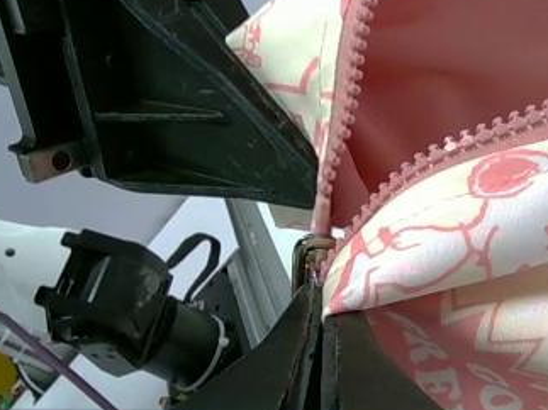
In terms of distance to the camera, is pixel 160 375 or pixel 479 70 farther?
pixel 160 375

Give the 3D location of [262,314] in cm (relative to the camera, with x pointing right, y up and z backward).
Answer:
(-0.9, -9.3, -56.4)

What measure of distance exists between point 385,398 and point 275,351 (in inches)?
0.96

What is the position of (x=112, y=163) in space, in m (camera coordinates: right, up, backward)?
(-0.051, 0.013, -0.224)

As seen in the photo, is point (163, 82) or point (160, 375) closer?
point (163, 82)

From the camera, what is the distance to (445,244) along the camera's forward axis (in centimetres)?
12.3

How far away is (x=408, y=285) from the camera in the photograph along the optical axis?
0.403ft

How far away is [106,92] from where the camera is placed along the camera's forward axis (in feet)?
0.710

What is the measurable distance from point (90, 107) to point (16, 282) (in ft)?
0.998

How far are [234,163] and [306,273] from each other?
61 millimetres

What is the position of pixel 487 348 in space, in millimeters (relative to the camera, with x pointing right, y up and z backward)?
(44, -29, -130)

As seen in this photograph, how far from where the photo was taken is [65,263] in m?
0.490

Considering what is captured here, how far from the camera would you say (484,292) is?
0.429ft

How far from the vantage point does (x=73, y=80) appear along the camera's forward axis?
0.706 feet

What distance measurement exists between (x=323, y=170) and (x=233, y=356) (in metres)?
0.416

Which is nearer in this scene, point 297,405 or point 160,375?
point 297,405

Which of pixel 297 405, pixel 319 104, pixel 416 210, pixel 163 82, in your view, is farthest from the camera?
pixel 163 82

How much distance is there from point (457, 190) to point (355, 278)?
27mm

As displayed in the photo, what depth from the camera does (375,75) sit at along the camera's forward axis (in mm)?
171

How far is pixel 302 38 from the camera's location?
0.171m

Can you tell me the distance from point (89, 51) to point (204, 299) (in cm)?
45.9

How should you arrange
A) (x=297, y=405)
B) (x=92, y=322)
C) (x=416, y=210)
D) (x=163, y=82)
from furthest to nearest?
1. (x=92, y=322)
2. (x=163, y=82)
3. (x=416, y=210)
4. (x=297, y=405)

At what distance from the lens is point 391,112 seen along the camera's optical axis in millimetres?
171
